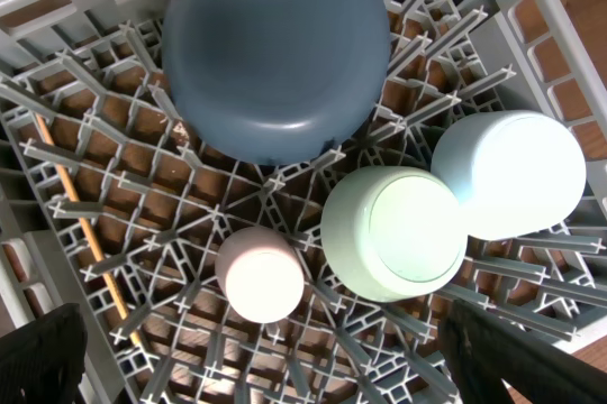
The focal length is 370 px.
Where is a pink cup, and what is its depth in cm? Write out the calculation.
Position in the image: (259, 273)
Opposite edges: (225, 292), (295, 257)
Size in the image = sqrt((295 - 225)^2 + (292 - 257)^2) = 78 px
True size: about 5.7 cm
Depth = focal length * true size / size in the image = 370 * 5.7 / 78 = 27.0 cm
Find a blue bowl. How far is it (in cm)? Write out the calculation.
Position in the image: (277, 62)
Opposite edges: (169, 82), (382, 82)
Size in the image = 382 - 169 = 213 px
True size: about 17.2 cm
Depth = focal length * true size / size in the image = 370 * 17.2 / 213 = 29.9 cm
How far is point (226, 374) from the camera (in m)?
0.361
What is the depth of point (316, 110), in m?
0.281
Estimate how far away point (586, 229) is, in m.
0.351
